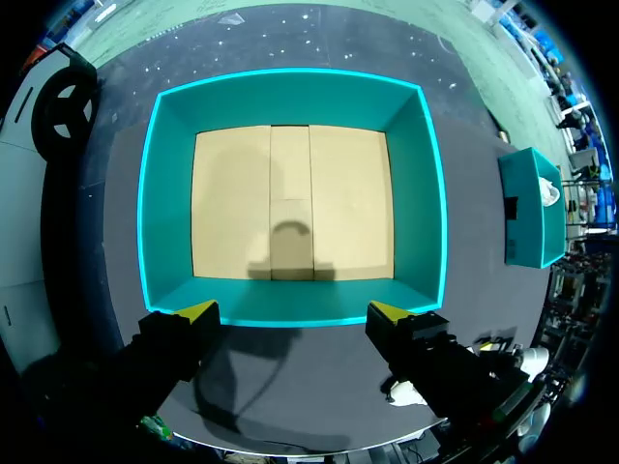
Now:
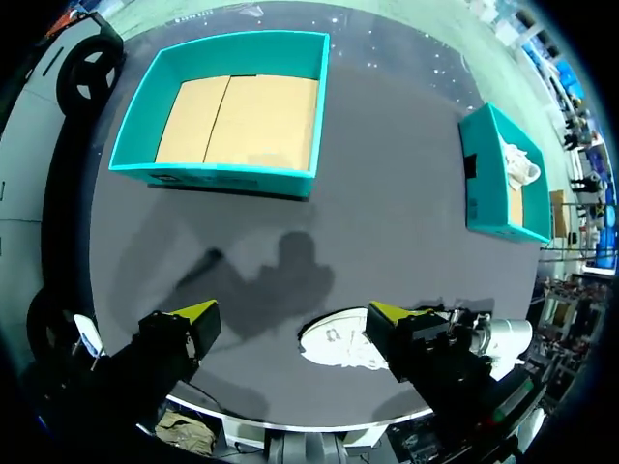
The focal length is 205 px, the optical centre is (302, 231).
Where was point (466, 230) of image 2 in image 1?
[505, 266]
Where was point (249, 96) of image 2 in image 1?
[308, 158]
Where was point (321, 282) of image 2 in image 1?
hidden
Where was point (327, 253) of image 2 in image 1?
hidden
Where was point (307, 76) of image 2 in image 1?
[374, 128]
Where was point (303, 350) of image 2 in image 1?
[392, 400]
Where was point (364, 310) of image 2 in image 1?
hidden
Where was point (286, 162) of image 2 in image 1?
[373, 250]
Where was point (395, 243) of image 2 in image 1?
[458, 299]
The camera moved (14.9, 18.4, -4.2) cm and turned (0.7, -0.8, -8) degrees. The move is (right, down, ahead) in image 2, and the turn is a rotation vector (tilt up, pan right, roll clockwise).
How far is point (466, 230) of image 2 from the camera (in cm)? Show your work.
In image 1: (505, 266)
Lens distortion: too large to triangulate
Depth by eye ≈ 38.8 cm
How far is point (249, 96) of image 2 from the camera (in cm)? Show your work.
In image 1: (308, 158)
Lens distortion: too large to triangulate
Depth by eye ≈ 36.9 cm
